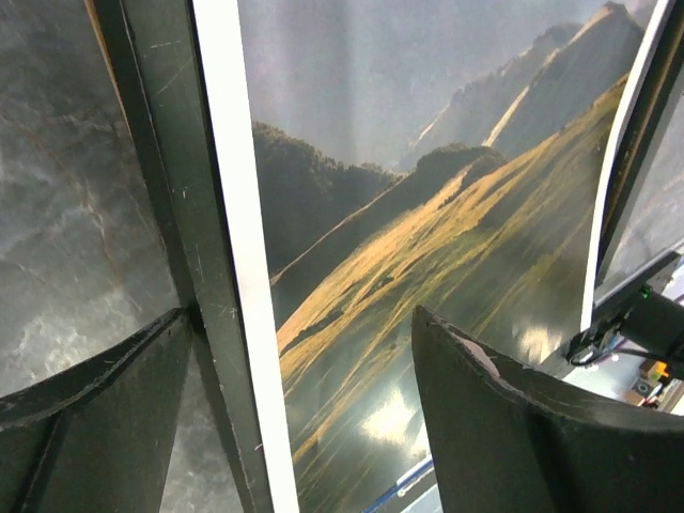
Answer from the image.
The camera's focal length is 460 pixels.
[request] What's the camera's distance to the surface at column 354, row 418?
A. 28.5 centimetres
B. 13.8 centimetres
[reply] A
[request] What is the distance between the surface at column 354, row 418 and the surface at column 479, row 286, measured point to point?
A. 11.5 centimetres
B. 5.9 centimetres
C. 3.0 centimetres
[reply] A
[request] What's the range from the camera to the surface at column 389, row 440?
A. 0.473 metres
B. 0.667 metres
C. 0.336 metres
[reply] C
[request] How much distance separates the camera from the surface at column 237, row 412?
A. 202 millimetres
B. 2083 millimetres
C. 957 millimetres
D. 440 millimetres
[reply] A
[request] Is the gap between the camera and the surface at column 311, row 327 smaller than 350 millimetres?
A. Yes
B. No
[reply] A
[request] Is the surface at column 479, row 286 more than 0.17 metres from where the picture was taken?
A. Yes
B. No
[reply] A
